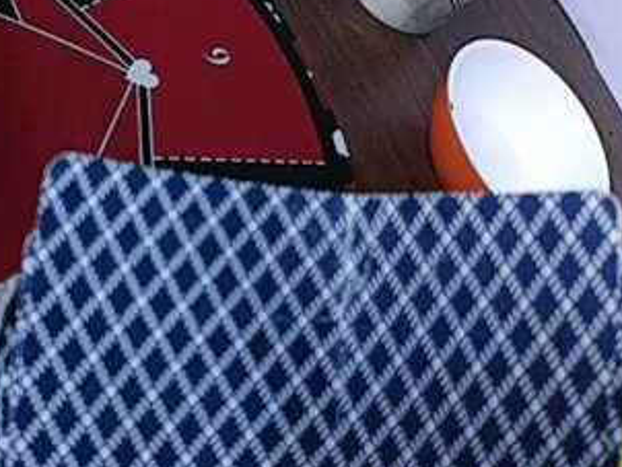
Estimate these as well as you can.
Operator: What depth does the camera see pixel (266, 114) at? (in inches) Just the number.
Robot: 13
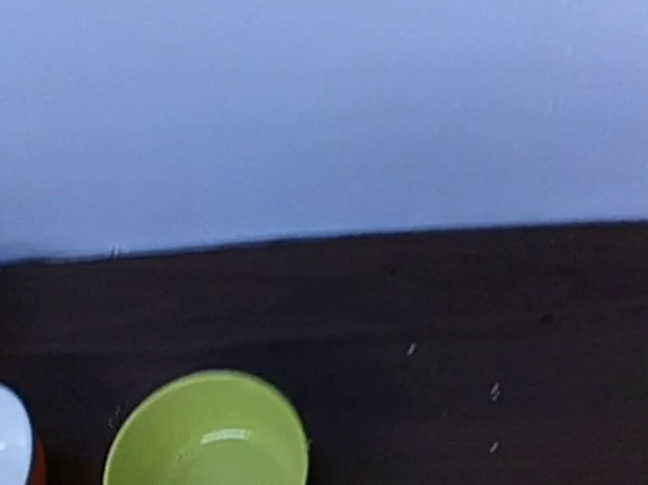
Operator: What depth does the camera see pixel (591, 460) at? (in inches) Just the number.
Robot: 12
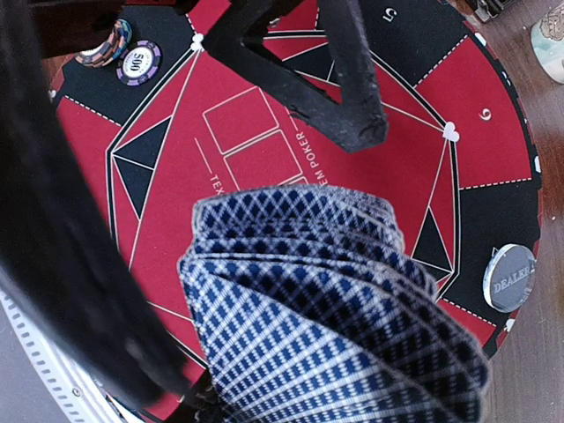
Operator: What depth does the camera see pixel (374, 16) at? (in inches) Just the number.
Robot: 8
